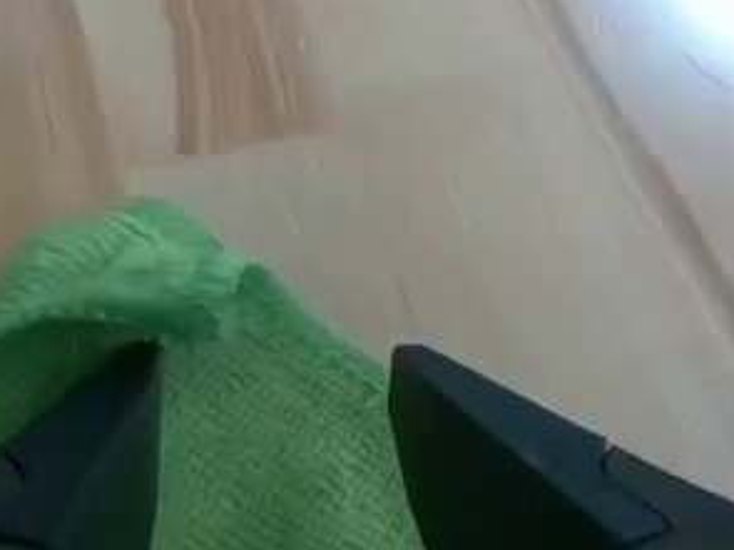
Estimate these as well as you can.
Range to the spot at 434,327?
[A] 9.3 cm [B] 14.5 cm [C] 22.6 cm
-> B
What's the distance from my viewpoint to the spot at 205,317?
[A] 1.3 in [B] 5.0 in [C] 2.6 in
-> B
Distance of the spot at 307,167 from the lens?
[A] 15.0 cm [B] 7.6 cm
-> A
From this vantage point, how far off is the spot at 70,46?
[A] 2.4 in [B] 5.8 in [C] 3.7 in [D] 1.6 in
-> B
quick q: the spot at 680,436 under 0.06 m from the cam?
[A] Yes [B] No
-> B
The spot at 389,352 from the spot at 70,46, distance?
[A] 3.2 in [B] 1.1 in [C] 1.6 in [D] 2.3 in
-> A
